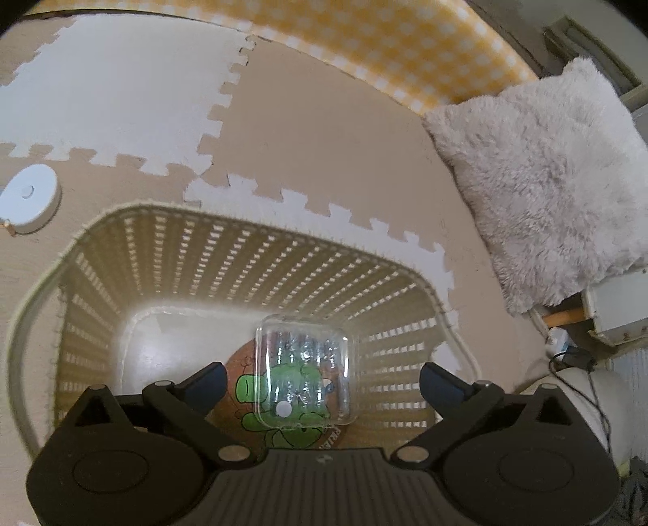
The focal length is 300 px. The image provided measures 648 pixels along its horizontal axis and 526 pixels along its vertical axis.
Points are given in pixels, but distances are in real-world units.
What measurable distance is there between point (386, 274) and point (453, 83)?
0.437 meters

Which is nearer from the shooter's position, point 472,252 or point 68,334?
point 68,334

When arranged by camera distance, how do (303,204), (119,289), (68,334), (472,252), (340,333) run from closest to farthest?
(68,334)
(119,289)
(340,333)
(303,204)
(472,252)

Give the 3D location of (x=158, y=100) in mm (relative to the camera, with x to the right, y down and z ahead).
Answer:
(-158, -188, 214)

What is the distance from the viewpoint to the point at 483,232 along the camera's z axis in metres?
0.408

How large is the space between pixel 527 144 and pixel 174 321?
0.479 meters

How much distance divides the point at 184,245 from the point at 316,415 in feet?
0.456

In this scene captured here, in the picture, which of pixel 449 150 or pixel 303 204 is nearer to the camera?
pixel 303 204

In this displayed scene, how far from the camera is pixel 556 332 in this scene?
1.570 ft

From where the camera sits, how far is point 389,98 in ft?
1.378

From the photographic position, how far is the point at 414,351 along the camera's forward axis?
0.182 metres

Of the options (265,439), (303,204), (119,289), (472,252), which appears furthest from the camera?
(472,252)

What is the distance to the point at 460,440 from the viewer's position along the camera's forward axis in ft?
0.214

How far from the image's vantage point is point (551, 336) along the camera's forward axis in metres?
0.481

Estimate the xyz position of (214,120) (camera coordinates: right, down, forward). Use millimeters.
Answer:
(-104, -166, 240)

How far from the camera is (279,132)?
274mm

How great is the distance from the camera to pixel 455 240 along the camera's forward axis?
1.235 ft

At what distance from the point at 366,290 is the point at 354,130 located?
25.6 centimetres

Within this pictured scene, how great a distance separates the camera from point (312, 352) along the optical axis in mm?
210

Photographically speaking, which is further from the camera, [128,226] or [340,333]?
[340,333]

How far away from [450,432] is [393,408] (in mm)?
126

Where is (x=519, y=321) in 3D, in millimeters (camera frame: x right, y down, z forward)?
(333, 45, 433)

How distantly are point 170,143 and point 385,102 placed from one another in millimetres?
352
